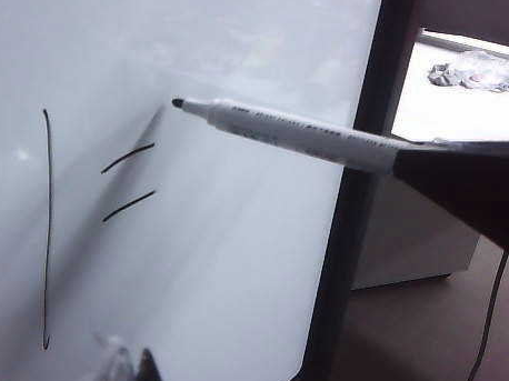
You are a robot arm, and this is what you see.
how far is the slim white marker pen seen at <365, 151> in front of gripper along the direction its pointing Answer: approximately 11.2 cm
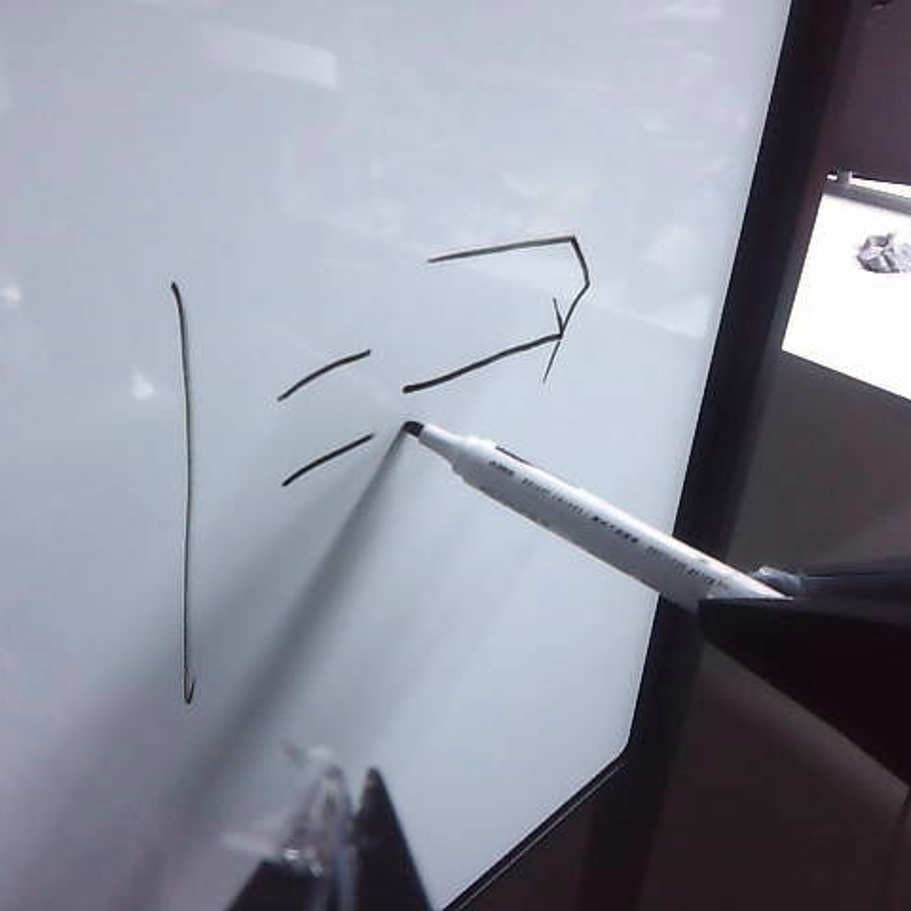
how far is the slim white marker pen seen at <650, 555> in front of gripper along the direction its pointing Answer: approximately 12.5 cm
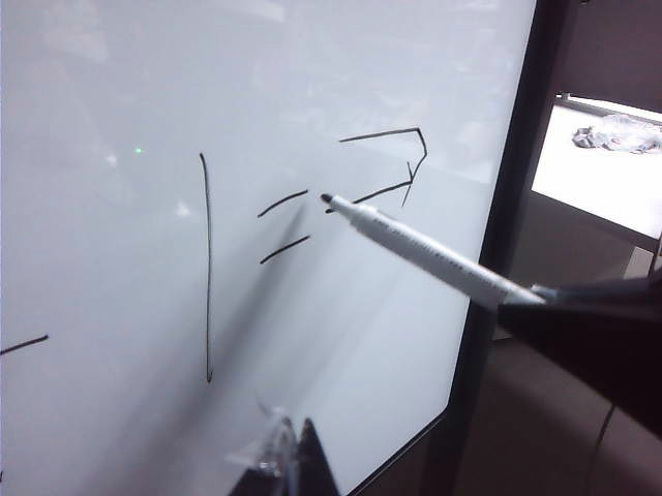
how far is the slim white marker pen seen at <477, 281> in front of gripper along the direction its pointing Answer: approximately 11.3 cm
